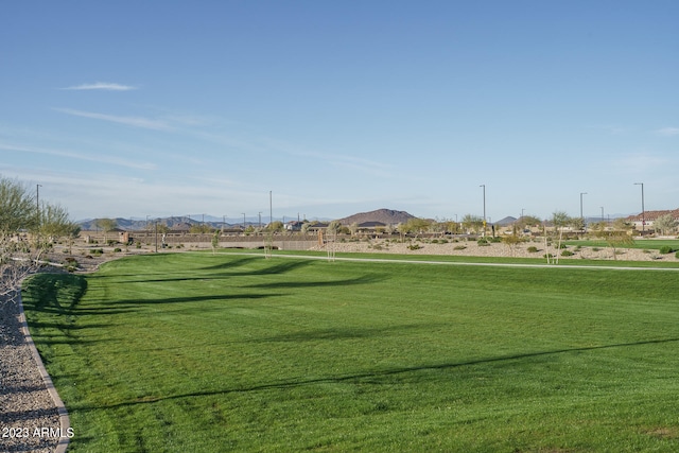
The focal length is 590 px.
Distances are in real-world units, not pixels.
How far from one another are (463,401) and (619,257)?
36223 millimetres

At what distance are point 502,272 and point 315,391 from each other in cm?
2269

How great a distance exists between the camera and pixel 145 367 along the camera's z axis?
11.8m

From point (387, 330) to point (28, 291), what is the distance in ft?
52.8

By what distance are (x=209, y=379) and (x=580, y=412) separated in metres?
6.39

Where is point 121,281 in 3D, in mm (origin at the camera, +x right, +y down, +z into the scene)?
(-12817, 3243, 34562)

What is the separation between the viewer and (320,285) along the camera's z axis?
3016 cm

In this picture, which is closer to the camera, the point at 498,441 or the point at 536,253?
the point at 498,441

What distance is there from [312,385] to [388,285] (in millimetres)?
18939

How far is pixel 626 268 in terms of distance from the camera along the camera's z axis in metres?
28.7

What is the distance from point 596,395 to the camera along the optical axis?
939 cm

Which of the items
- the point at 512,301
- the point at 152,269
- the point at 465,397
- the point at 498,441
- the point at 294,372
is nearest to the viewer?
the point at 498,441

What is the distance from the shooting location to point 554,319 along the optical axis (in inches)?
704

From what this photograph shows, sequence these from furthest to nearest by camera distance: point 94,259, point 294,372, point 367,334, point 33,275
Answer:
1. point 94,259
2. point 33,275
3. point 367,334
4. point 294,372

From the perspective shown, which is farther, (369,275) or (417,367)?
(369,275)

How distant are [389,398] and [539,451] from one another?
329 cm

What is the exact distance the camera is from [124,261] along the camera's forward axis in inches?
2115

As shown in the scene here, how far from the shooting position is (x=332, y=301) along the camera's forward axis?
23.2 metres

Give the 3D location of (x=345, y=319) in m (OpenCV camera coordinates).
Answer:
(0.18, 2.92, 18.39)

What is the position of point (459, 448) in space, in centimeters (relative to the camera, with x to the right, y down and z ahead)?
(141, 260, 689)

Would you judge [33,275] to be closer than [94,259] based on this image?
Yes

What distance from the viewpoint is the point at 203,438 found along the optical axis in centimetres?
774

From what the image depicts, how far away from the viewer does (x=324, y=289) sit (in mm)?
28453
